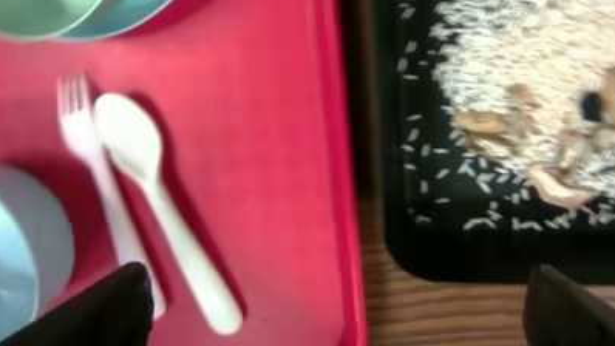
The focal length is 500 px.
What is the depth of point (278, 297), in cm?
29.7
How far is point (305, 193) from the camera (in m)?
0.282
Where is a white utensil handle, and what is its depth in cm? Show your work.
Location: (206, 281)
Opposite edges: (152, 182), (232, 332)
Span in the image = √((232 - 152)² + (332 - 182)²) = 170 px
True span ≈ 10.1 cm
Depth = focal length · true span / span in the image = 500 · 10.1 / 170 = 29.7 cm
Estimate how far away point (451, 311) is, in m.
0.281
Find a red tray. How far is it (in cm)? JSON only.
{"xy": [229, 65], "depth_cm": 27.9}
